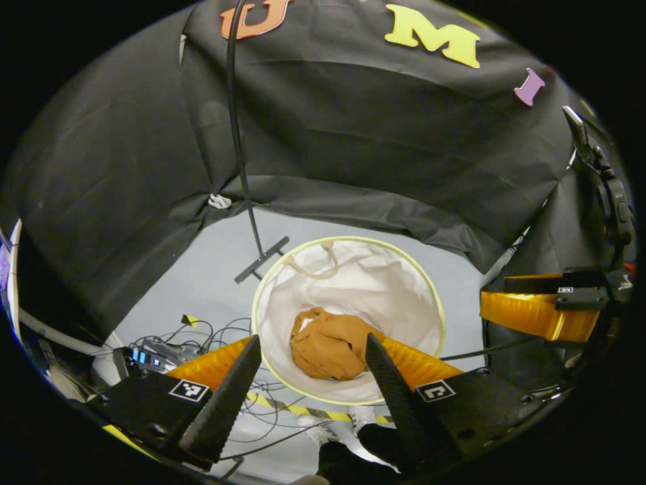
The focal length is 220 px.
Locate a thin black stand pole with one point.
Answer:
[237,148]

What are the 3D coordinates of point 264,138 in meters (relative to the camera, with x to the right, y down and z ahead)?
(-0.231, -0.470, 0.755)

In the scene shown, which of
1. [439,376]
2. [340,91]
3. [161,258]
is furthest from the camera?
[161,258]

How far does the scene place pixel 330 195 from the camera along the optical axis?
3.197ft

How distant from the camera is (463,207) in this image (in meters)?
0.799

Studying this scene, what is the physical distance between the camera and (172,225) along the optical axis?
841 millimetres

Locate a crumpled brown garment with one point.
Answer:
(330, 343)

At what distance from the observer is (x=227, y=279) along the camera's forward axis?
847 mm

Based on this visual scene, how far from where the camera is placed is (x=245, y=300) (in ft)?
2.601

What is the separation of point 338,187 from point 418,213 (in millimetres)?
392

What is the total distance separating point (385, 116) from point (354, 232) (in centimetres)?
63.5

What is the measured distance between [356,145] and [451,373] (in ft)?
2.591

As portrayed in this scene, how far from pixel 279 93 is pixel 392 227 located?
81.5cm

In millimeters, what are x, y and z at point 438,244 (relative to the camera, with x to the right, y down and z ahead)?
(604, 11, 1029)

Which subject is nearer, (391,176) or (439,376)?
(439,376)

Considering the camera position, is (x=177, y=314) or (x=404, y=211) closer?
(x=177, y=314)

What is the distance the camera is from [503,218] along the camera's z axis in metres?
0.737

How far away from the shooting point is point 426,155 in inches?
26.07

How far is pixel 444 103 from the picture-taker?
462mm

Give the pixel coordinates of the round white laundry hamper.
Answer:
[412,283]
